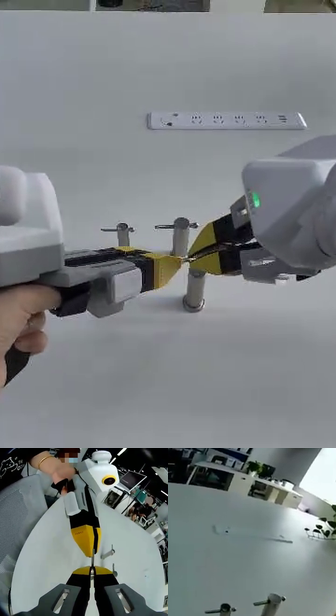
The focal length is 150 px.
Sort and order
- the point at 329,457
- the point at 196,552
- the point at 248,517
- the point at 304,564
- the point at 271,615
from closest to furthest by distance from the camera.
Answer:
the point at 271,615, the point at 196,552, the point at 304,564, the point at 248,517, the point at 329,457

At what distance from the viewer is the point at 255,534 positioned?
535 millimetres

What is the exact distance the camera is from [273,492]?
3494mm

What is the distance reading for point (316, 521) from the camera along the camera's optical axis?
3.780ft

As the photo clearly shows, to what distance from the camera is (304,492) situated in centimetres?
404.4

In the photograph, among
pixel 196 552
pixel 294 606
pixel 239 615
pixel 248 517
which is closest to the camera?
pixel 239 615

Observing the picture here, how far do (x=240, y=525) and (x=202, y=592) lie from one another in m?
0.338

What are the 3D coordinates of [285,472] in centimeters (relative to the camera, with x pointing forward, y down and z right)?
(511.9, -213.1, 98.5)

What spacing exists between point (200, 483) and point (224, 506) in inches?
146.10

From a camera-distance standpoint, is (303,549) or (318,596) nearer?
(318,596)

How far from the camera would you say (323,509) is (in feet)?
10.812

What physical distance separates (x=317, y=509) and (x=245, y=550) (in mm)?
3475

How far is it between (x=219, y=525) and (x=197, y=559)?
19.6 centimetres

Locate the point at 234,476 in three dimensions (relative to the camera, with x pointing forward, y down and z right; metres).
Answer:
(2.694, -0.995, -0.399)

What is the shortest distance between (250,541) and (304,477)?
4339 mm

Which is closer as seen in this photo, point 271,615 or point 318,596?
point 271,615

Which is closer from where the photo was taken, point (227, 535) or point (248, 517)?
point (227, 535)

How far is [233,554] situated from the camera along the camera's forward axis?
0.383 metres

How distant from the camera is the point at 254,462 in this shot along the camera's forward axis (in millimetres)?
3143

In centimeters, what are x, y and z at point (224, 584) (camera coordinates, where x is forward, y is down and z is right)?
(28.2, 9.4, -5.7)

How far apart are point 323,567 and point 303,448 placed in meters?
5.304

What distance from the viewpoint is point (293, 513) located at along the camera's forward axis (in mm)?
1077

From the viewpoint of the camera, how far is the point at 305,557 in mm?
489
